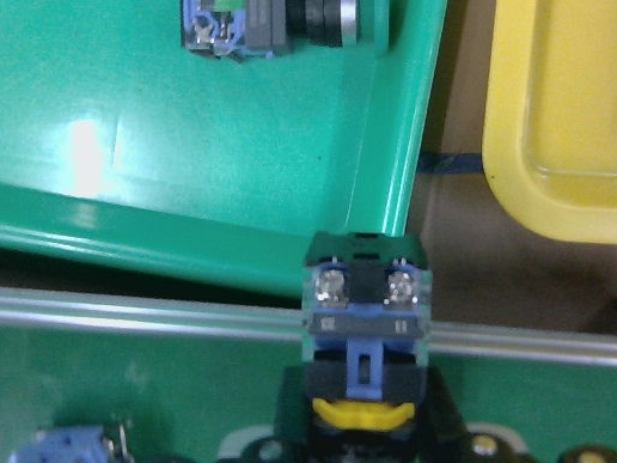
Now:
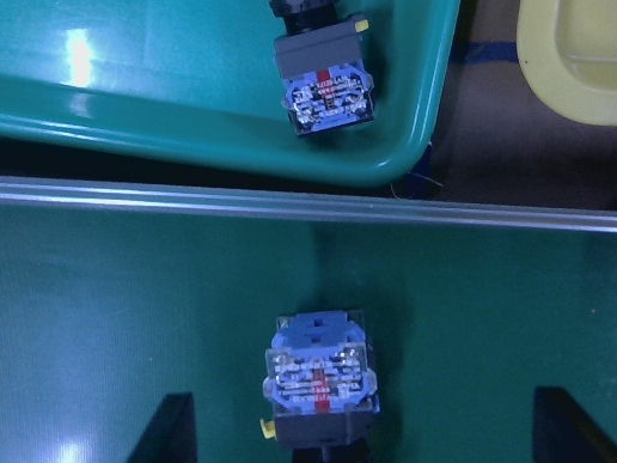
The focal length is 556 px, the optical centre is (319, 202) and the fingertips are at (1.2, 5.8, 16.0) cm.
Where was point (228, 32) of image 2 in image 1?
[199, 140]
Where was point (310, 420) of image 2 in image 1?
out of view
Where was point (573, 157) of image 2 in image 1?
[550, 270]
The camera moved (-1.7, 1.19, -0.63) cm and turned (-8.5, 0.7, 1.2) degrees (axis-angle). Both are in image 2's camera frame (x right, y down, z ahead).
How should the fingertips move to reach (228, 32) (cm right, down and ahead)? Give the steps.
Same point in image 1: (199, 140)
Lens distortion: small
Without the rotation = (199, 140) rotated by (8.5, -0.7, -1.2) degrees = (186, 57)
Shift in x = 186 − 228 = -42 px
Pixels from centre = 186 − 319 = -133 px
Depth = (focal length × move right − pixels from centre × move ahead) ÷ shift = (556 × (-1.7) − (-133) × (-0.63)) ÷ (-42) = (-945.2 − 83.79) ÷ (-42) = -1028.99 ÷ (-42) = 24.5 cm
Right of the camera = (x − centre x) × depth ÷ focal length = (228 − 319) × 24.5 ÷ 556 = -4.0 cm
Down from the camera = (y − centre y) × depth ÷ focal length = (32 − 202) × 24.5 ÷ 556 = -7.5 cm
Offset = (right, down, depth) − fingertips = (-4.0, -7.5, 24.5) − (1.2, 5.8, 16.0) = (-5.2, -13.3, 8.5) cm
If I closed now, would that point be between the fingertips? no
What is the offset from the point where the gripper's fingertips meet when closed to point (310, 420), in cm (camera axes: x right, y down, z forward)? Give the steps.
Same point in image 1: out of view, so can't triangulate
Estimated depth ≈ 18.5 cm
Right of the camera = (x − centre x) × depth ÷ focal length = (310 − 319) × 18.5 ÷ 556 = -0.3 cm
Down from the camera = (y − centre y) × depth ÷ focal length = (420 − 202) × 18.5 ÷ 556 = 7.3 cm
Offset = (right, down, depth) − fingertips = (-0.3, 7.3, 18.5) − (1.2, 5.8, 16.0) = (-1.5, 1.5, 2.5) cm
If I closed now, would that point be between the fingertips? no
